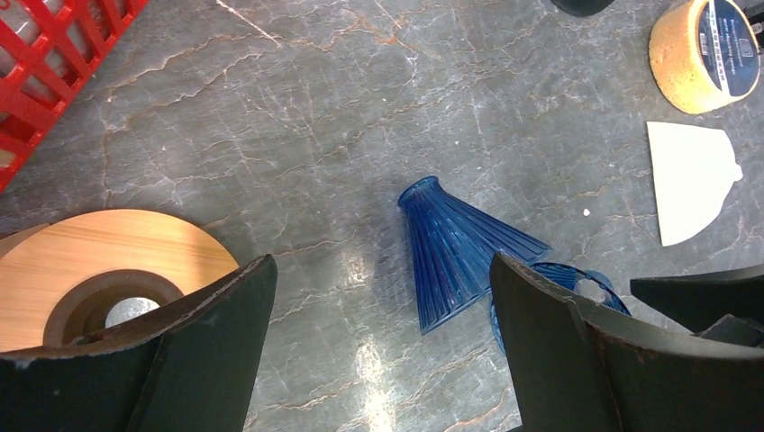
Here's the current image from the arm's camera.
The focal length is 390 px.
the wooden disc along-axis offset from the gripper tips: 29mm
L/R of the wooden disc w.r.t. gripper: Left
